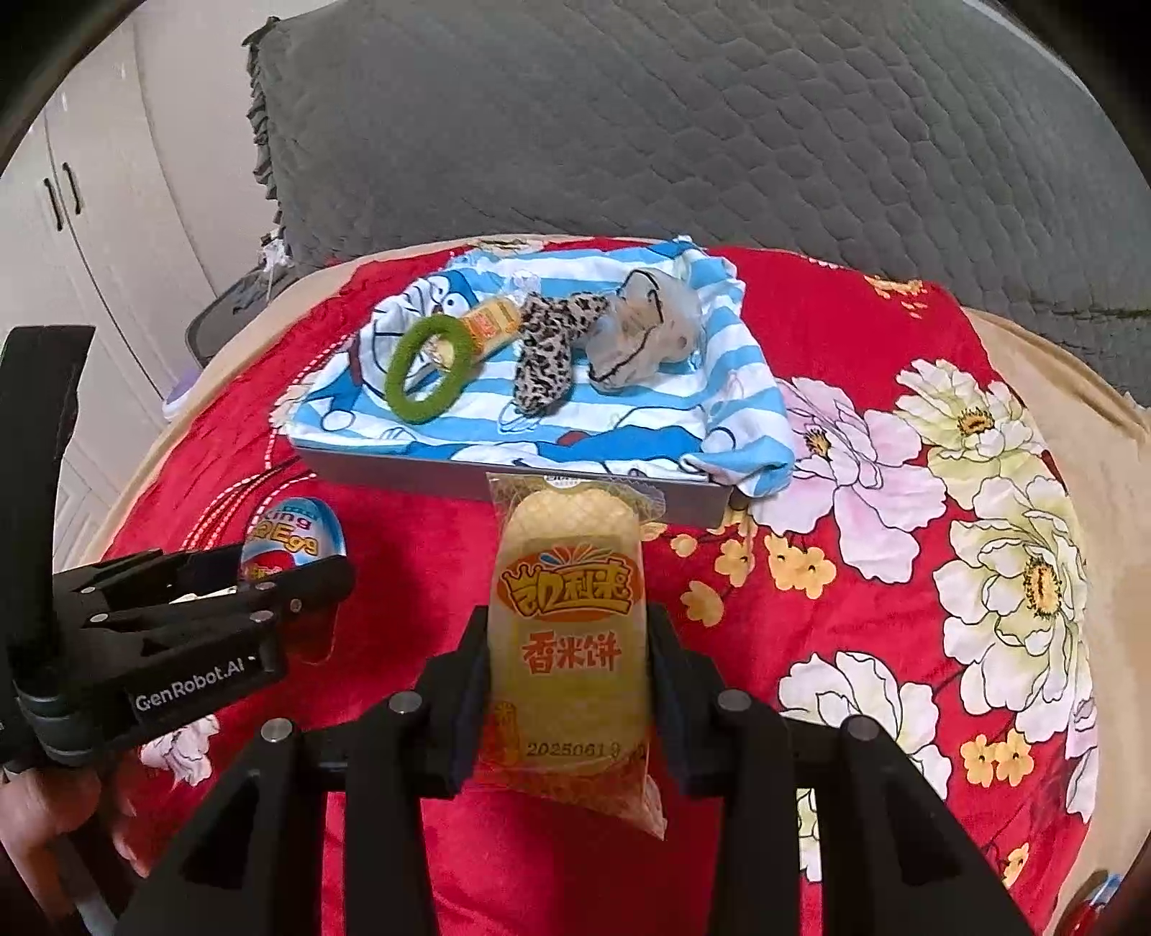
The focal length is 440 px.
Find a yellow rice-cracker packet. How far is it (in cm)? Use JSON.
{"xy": [569, 716], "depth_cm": 9.4}
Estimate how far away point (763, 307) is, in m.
0.35
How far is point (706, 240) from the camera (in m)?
0.51
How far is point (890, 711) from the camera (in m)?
0.15
